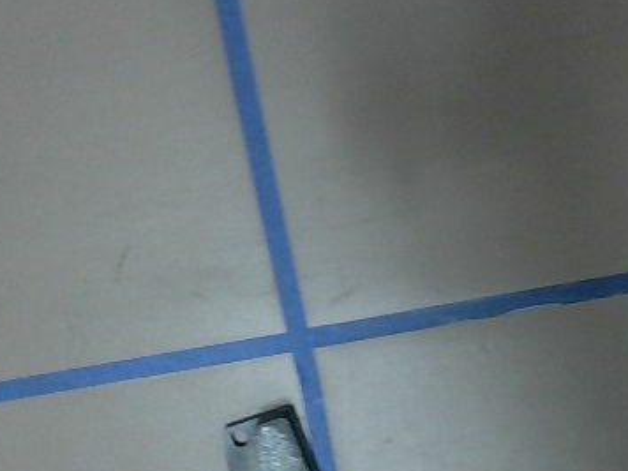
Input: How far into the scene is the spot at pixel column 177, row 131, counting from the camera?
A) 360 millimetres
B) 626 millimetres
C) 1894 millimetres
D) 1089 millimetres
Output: A
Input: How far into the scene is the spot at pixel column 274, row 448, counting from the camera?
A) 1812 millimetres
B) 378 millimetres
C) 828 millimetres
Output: B
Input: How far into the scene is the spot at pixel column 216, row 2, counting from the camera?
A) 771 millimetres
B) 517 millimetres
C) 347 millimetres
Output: C
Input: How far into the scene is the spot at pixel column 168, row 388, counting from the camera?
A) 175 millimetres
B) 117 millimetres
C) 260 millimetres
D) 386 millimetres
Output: D
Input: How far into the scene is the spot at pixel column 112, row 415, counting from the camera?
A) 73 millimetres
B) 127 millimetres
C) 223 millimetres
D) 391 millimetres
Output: D
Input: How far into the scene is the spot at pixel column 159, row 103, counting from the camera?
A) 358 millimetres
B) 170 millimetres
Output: A
